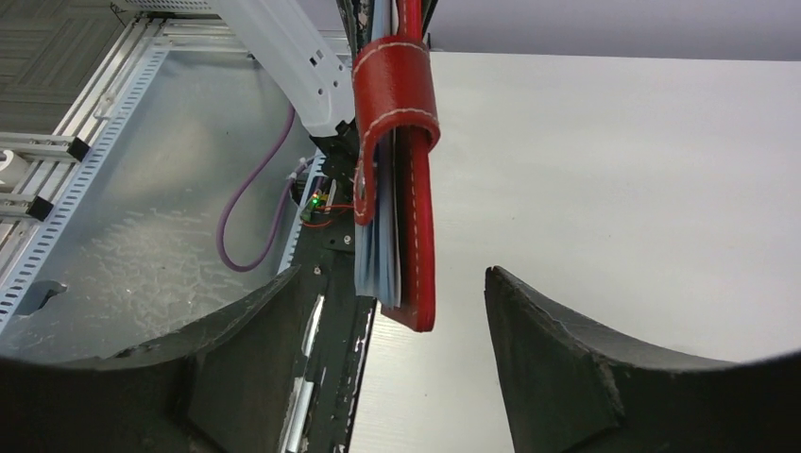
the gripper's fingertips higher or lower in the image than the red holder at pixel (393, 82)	lower
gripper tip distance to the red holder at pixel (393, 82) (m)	0.081
